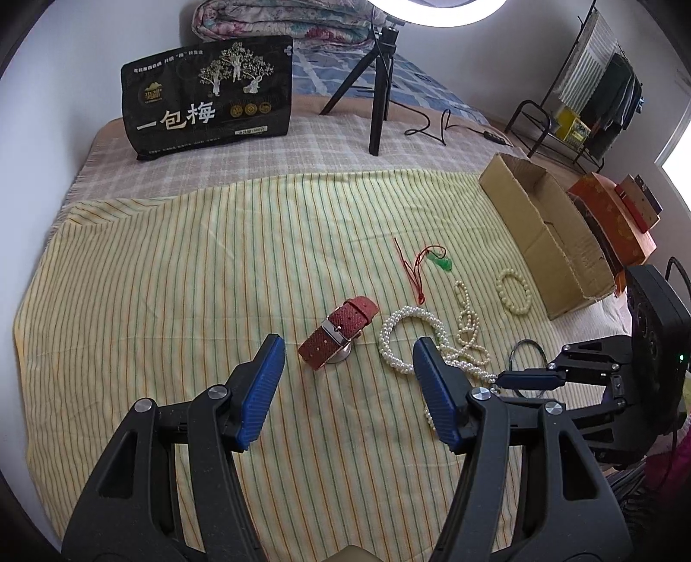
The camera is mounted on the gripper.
depth from camera for the red-strap watch at (339, 333)
Answer: 15.6 cm
How far does the open cardboard box at (544, 229) sit from the black snack bag at (207, 95)?
Answer: 45.6 cm
I'm checking: the yellow striped cloth at (173, 268) further than 10 cm from the camera? Reply YES or NO.
Answer: YES
Give the depth of the black snack bag at (207, 95) relative to the camera.
Answer: 25.0 cm
What depth does the camera see the spot at (313, 260) at?
Answer: 23.8 cm
what depth is the spot at (294, 292) at
Answer: 21.7 cm
